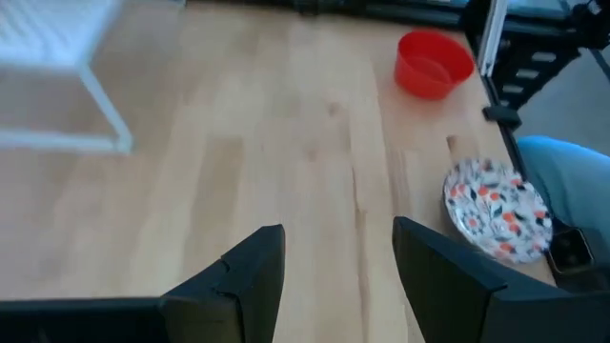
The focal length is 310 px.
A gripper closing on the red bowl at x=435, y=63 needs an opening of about 11.3 cm.
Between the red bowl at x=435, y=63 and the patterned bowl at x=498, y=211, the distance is 27.1 cm.
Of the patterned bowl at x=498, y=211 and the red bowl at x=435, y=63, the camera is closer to the patterned bowl.
